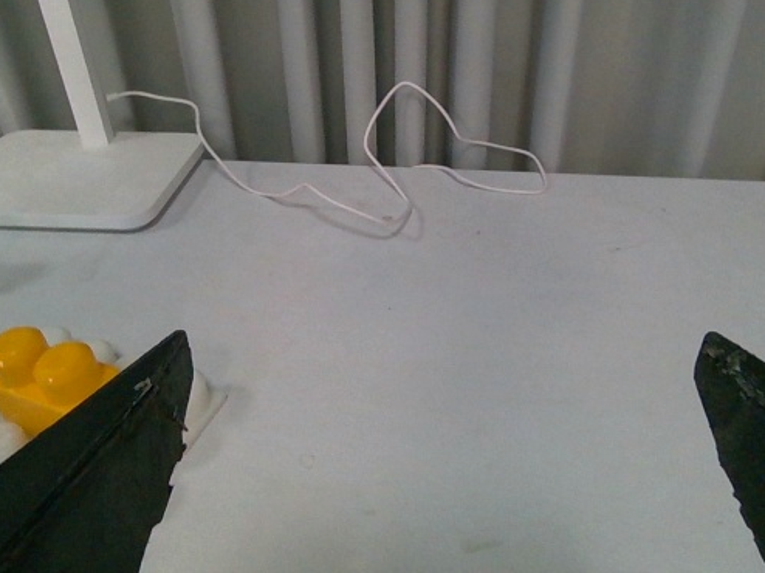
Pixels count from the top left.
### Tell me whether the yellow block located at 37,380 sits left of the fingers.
Yes

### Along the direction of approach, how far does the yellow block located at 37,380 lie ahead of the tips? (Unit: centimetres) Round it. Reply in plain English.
Depth-wise, along the approach, the yellow block located at 37,380 lies in front of the fingers by 12 centimetres.

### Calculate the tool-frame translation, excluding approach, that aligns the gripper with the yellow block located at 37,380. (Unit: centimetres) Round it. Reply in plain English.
The alignment correction needed for the yellow block located at 37,380 in the tool frame is 16 centimetres left and 13 centimetres down.

